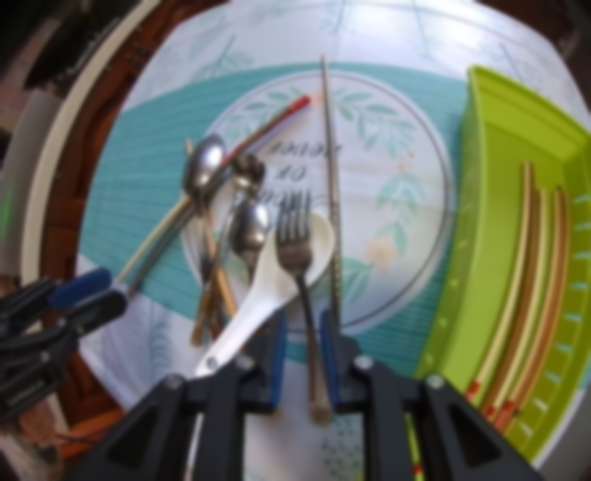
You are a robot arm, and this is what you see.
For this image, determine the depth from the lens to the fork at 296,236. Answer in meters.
Approximately 0.130 m
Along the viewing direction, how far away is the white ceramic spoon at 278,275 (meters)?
Approximately 0.139 m
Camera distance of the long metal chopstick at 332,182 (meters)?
Approximately 0.144 m
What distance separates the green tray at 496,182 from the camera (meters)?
Approximately 0.109 m
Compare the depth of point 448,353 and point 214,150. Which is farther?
Point 214,150
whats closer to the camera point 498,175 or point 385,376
Point 385,376
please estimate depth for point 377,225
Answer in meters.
Approximately 0.135 m
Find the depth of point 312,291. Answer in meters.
Approximately 0.142 m
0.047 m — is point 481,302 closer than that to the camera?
No
